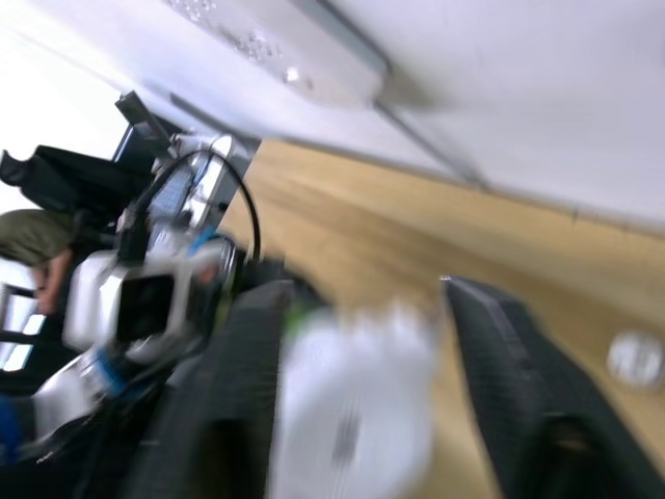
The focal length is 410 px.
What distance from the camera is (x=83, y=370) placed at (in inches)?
13.99

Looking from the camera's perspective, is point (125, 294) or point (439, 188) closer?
point (125, 294)

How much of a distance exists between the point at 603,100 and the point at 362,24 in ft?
0.414

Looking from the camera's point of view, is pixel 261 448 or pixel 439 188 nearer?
pixel 261 448

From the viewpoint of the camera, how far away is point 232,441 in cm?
6.2

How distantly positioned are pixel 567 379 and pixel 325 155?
2.073ft

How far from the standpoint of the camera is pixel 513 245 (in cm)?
39.0

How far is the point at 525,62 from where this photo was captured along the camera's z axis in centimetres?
18.8

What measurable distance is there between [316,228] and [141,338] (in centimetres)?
42.9

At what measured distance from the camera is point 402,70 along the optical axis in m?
0.250

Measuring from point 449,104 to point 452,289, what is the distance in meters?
0.208

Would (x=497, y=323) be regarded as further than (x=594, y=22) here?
No

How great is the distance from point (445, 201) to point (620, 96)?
0.285 metres

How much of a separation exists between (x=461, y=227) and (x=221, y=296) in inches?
11.50

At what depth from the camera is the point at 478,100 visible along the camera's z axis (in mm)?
245

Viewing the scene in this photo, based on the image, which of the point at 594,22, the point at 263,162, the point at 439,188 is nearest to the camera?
the point at 594,22

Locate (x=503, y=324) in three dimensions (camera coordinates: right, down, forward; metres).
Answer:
(0.031, 0.014, 0.073)

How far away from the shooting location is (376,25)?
0.212 metres

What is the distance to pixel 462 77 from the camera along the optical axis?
8.94 inches

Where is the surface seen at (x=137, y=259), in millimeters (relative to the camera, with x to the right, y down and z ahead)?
(-101, 6, 206)

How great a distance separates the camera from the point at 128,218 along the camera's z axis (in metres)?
0.210

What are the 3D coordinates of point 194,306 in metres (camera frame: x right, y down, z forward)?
(-0.080, 0.033, 0.231)

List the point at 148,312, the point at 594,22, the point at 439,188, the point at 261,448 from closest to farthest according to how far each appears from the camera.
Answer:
the point at 261,448 → the point at 594,22 → the point at 148,312 → the point at 439,188
